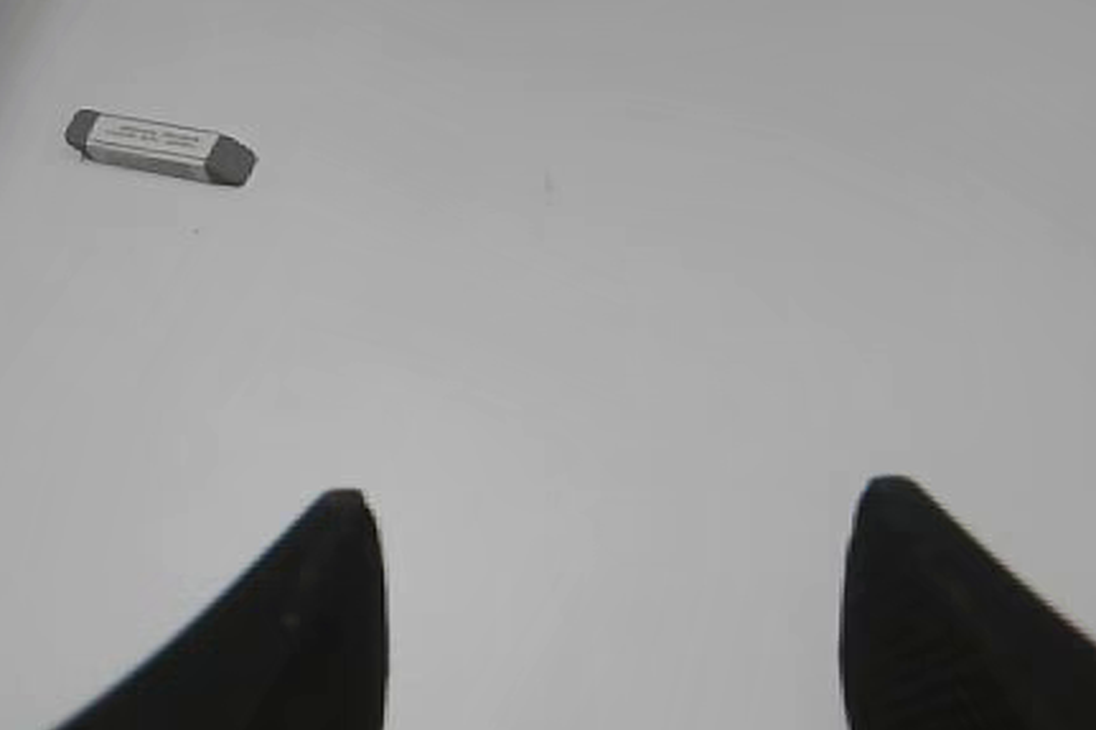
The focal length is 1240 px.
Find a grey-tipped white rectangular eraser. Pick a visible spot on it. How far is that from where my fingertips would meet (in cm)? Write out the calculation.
Where the fingertips would meet: at (618, 584), depth ≈ 12.1 cm
Grey-tipped white rectangular eraser: at (125, 141), depth ≈ 44.3 cm
Forward = object depth - fingertip depth = 44.3 - 12.1 = 32.2 cm
Right of the fingertips ≈ -17.7 cm
Down from the fingertips ≈ -8.9 cm
Distance = √(forward² + right² + down²) = √(32.2² + (-17.7)² + (-8.9)²) = 37.8 cm
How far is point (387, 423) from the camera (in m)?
0.392
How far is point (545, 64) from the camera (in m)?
0.467
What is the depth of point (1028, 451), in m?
0.379
